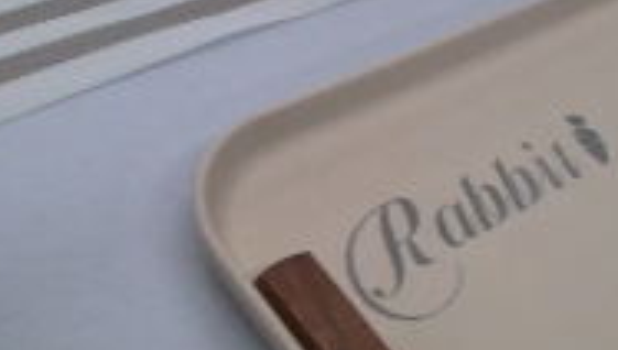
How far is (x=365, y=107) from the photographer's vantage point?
8.51 inches

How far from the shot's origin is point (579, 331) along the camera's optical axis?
0.592 ft

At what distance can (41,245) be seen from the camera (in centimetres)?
17.2

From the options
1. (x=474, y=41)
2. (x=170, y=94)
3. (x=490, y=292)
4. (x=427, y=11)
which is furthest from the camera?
(x=427, y=11)

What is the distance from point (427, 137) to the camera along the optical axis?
0.707 feet

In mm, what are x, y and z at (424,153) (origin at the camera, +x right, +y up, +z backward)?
(33, 6, -210)

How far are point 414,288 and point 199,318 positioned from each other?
5.3 cm

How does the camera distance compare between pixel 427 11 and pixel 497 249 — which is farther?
pixel 427 11

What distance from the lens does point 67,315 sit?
0.529 feet

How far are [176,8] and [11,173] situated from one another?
0.288ft

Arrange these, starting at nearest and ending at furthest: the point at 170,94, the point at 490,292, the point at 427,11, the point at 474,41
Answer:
the point at 490,292
the point at 170,94
the point at 474,41
the point at 427,11

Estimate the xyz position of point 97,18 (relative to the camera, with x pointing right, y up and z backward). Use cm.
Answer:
(-7.1, 5.2, -23.3)

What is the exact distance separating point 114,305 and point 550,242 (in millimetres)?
114

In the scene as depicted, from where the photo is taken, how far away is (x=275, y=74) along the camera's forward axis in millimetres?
228

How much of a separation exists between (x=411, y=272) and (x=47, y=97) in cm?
11.5

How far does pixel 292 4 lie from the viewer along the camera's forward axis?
253 millimetres

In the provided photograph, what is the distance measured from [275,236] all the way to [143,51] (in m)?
0.083

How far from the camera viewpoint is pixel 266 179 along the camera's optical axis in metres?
0.194

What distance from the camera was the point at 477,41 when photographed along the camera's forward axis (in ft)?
0.784

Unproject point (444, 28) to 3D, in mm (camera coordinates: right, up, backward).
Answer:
(47, 53, -259)

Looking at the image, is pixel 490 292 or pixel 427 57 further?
pixel 427 57

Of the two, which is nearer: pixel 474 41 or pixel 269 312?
pixel 269 312

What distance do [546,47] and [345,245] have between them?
0.386 feet
